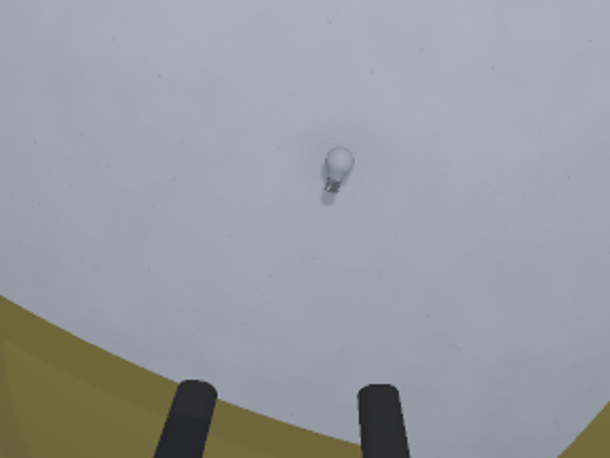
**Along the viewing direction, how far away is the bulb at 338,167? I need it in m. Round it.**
0.38 m

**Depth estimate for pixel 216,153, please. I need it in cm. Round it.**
40 cm

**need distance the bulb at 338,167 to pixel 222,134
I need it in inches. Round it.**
4 in

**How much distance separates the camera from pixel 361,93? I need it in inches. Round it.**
15 in

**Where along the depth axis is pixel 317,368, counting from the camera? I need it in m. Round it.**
0.49 m

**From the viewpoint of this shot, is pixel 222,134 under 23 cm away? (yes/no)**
no

